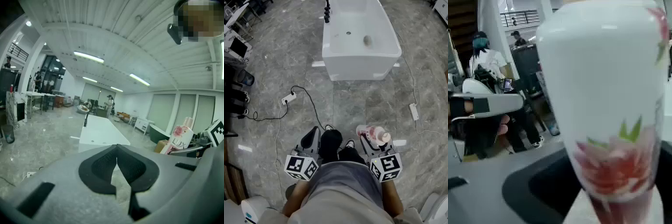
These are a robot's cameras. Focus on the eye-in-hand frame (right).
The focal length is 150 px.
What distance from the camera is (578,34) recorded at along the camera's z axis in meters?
0.039

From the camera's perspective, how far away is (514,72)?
2720mm

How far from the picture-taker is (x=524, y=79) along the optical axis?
2990 mm

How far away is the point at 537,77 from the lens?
298.9cm

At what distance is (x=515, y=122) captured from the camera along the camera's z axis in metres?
1.884

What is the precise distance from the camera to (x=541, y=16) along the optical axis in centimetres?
267.0
